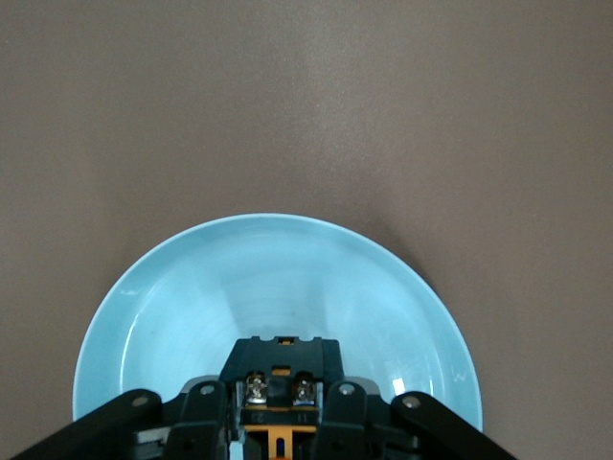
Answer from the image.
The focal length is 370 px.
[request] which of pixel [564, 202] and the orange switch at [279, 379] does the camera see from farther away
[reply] pixel [564, 202]
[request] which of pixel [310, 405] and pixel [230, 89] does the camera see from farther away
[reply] pixel [230, 89]
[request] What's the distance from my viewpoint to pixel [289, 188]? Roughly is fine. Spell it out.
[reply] one hundred eighty millimetres
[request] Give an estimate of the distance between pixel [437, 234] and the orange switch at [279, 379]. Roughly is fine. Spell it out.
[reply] one hundred millimetres
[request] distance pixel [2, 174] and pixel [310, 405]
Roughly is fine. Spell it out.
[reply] one hundred ninety-two millimetres
